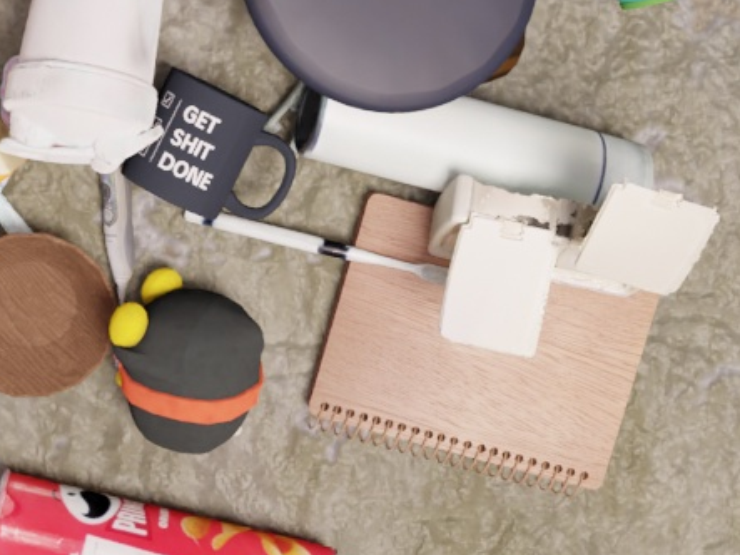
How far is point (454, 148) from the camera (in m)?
0.969
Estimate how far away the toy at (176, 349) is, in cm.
101.2
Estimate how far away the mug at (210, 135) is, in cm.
100.3
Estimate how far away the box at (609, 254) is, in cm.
92.7
